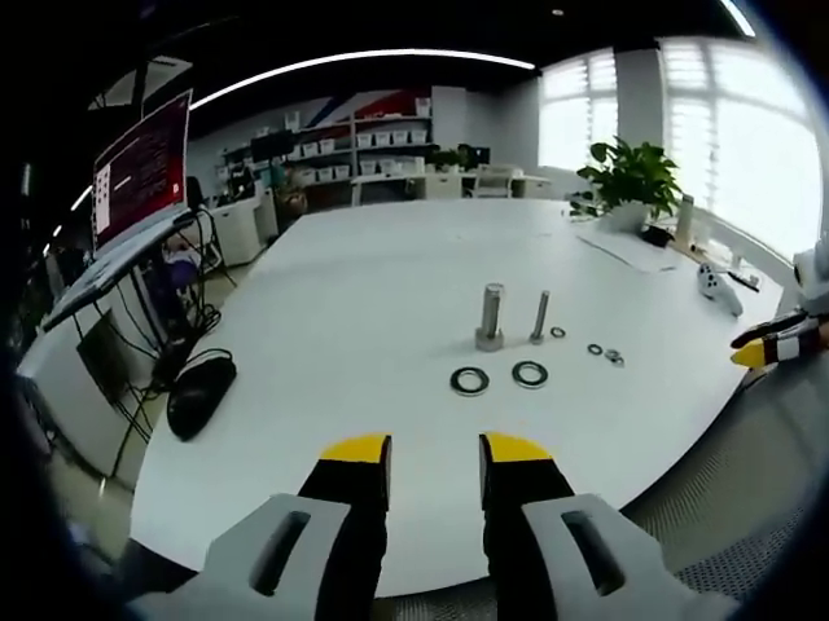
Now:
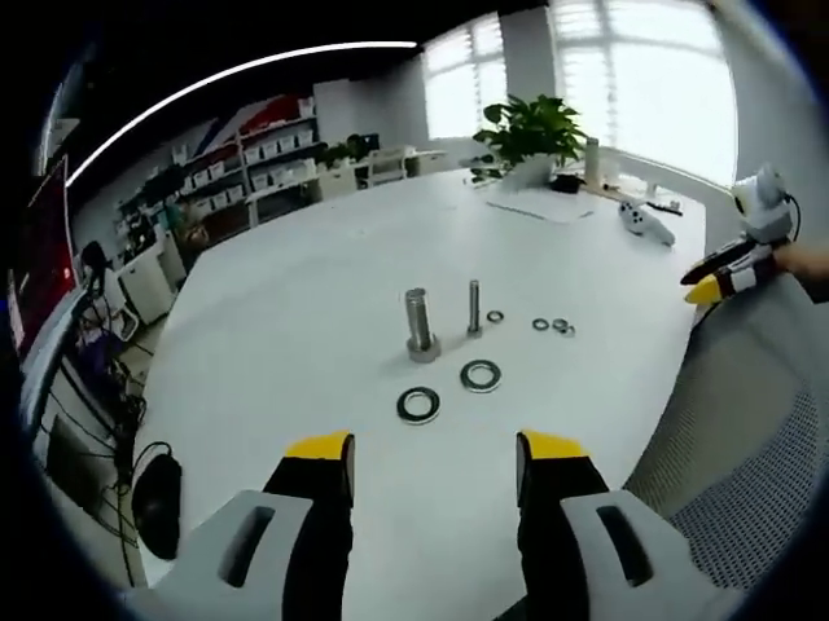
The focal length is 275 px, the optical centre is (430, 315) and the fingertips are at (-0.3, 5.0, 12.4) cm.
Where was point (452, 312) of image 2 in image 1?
[522, 318]
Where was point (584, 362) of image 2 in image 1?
[625, 392]
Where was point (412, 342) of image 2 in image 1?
[480, 330]
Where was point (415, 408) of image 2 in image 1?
[466, 383]
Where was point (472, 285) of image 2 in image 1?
[543, 294]
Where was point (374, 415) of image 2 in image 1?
[427, 382]
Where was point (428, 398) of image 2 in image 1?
[479, 378]
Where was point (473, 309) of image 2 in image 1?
[539, 317]
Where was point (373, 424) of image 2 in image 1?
[424, 389]
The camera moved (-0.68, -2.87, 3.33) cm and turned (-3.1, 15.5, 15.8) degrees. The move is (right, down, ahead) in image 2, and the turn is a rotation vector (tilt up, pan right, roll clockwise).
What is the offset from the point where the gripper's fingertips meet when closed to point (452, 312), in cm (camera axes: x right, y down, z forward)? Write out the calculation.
Same point in image 1: (522, 318)
Lens distortion: small
Without the rotation = (522, 318) rotated by (3.1, -15.5, -15.8) degrees = (441, 289)
Parallax in y = 289 - 312 = -23 px
Pixels from centre = 289 - 315 = -26 px
Depth = (focal length × move down - pixels from centre × move ahead) / parallax = (275 × (-2.87) - (-26) × 3.33) / (-23) = (-789.25 - (-86.58)) / (-23) = -702.67 / (-23) = 30.6 cm
Right of the camera = (x - centre x) × depth / focal length = (452 - 430) × 30.6 / 275 = 2.4 cm
Down from the camera = (y - centre y) × depth / focal length = (312 - 315) × 30.6 / 275 = -0.3 cm
From the fingertips = (right, down, depth) - fingertips = (2.4, -0.3, 30.6) - (-0.3, 5.0, 12.4) = (2.7, -5.3, 18.2) cm
Between the fingers? no
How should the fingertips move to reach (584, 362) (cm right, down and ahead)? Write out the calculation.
Same point in image 1: (625, 392)
Lens distortion: too large to triangulate
Depth by eye ≈ 22.9 cm
Right of the camera ≈ 14.7 cm
Down from the camera ≈ 4.5 cm
From the fingertips = (right, down, depth) - fingertips = (14.7, 4.5, 22.9) - (-0.3, 5.0, 12.4) = (15.0, -0.5, 10.5) cm
Between the fingers? no
